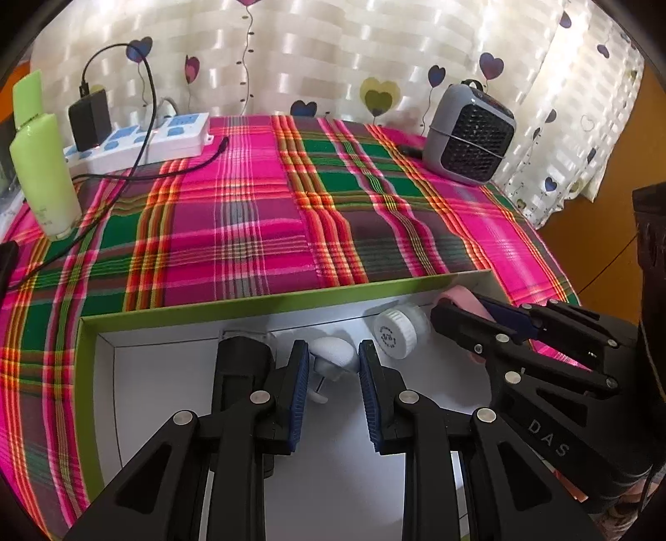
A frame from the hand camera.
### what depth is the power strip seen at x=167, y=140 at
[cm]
approximately 18.6 cm

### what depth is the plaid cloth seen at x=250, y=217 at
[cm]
approximately 17.7 cm

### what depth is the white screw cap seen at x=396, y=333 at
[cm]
approximately 12.5 cm

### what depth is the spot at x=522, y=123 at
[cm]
approximately 39.2 cm

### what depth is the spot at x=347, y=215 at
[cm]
approximately 19.9 cm

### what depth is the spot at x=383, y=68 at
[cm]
approximately 30.8 cm

